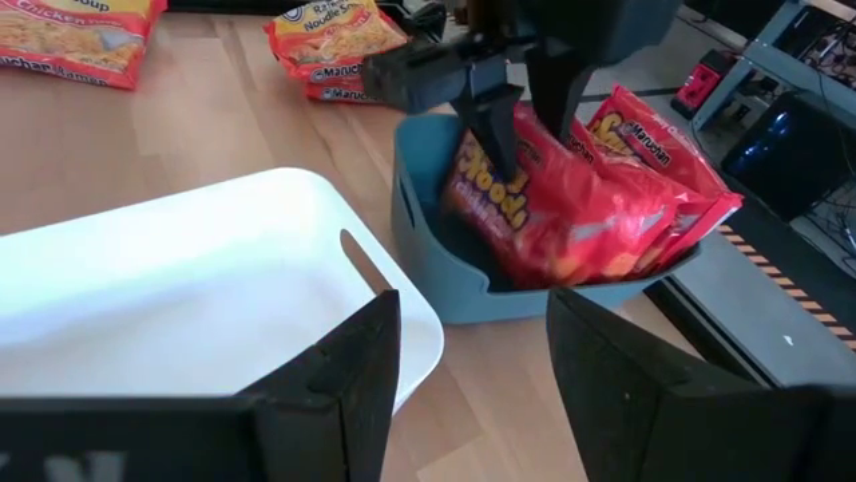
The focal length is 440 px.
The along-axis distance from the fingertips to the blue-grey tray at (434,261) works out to 0.132 m.
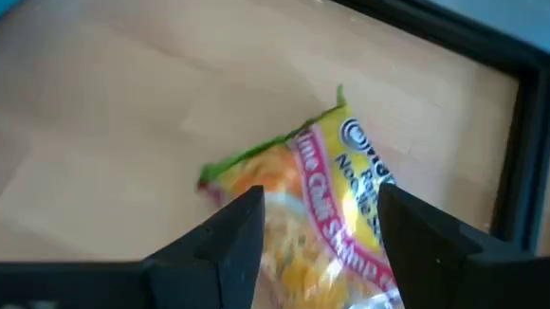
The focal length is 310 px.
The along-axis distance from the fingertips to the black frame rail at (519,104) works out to 0.141 m.
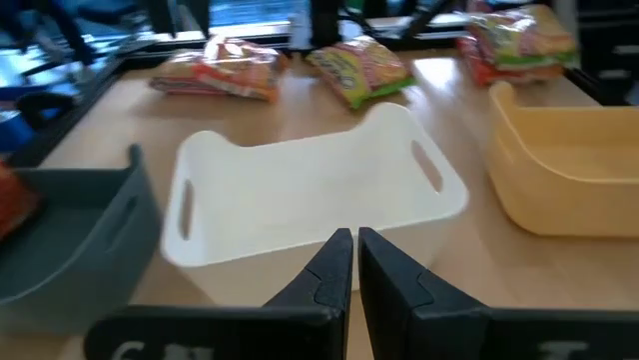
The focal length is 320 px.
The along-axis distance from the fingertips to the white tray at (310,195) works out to 0.200 m.
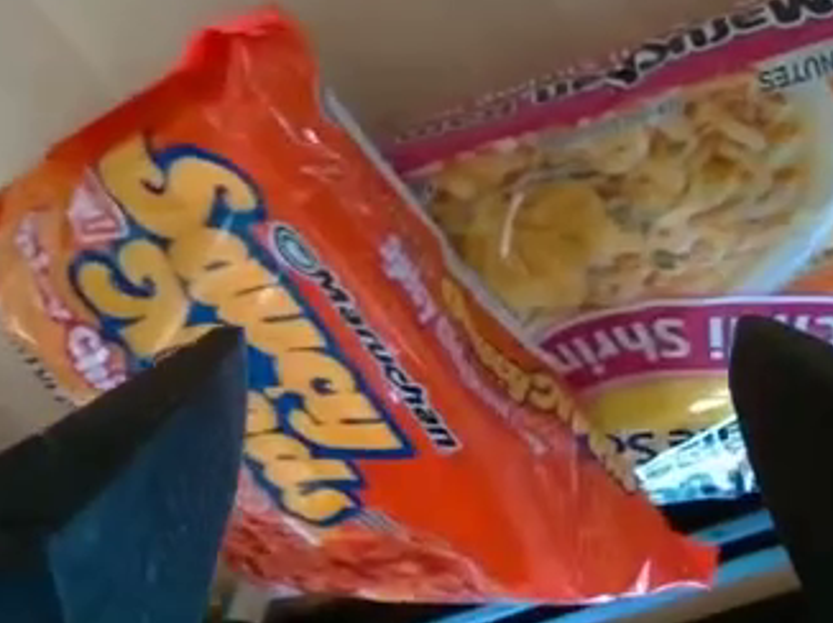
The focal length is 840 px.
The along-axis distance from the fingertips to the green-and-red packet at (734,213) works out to 0.042 m.
